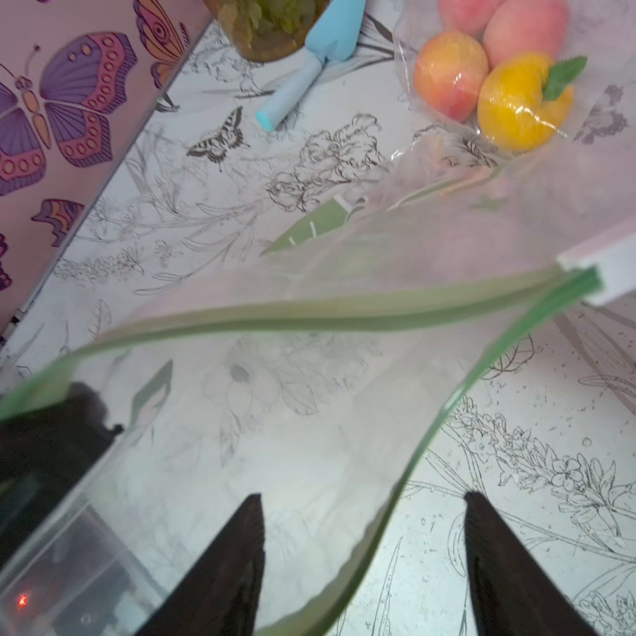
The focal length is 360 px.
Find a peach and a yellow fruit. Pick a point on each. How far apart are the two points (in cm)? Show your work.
Peach: at (451, 67), depth ≈ 31.1 cm
Yellow fruit: at (518, 120), depth ≈ 29.4 cm
Difference across the image ≈ 7.2 cm
Depth difference = 31.1 − 29.4 = 1.7 cm
Distance = √(difference across the image² + depth difference²) = √(7.2² + 1.7²) = 7.4 cm
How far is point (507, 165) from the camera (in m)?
0.34
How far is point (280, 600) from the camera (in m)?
0.30
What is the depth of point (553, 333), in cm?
29.5
